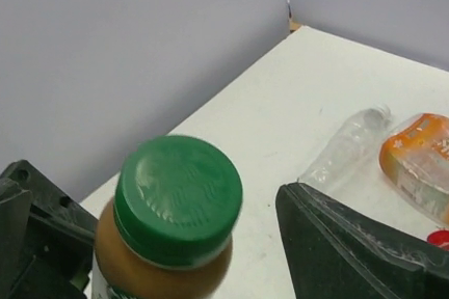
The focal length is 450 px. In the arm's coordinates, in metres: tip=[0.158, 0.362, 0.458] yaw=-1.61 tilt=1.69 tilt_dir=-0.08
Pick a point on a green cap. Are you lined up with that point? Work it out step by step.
Green cap: at (180, 186)
Where the gripper would land if lowered vertically: (150, 189)
Error right in the image ≈ 0.011 m
Error up in the image ≈ -0.007 m
Image right, in the arm's axes = (cos(yaw), sin(yaw)) = (cos(-1.61), sin(-1.61)) = (-0.039, -0.999)
Image up, in the arm's axes = (-sin(yaw), cos(yaw)) = (0.999, -0.039)
Move = error right * image right + error up * image up = 0.011 * (-0.039, -0.999) + (-0.007) * (0.999, -0.039) = (-0.007, -0.011) m
Target = tip + move = (0.158, 0.362) + (-0.007, -0.011) = (0.151, 0.351) m
Length of the move = sqrt((-0.007)^2 + (-0.011)^2) = 0.013 m
Lined up (within 0.02 m)? 0.013 < 0.02, so yes
